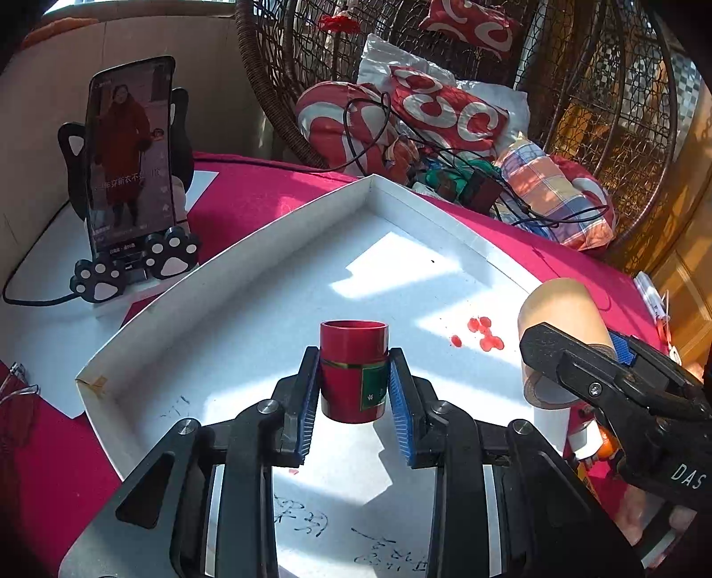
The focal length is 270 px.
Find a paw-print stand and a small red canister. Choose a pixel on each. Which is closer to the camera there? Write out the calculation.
Paw-print stand: at (169, 255), depth ≈ 14.7 cm
Small red canister: at (354, 348), depth ≈ 10.1 cm
Comparison: 10.1 < 14.7
Answer: small red canister
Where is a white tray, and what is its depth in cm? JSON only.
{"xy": [369, 249], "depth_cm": 23.7}
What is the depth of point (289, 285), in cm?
19.3
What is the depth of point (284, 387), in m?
0.089
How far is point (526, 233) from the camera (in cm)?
35.9
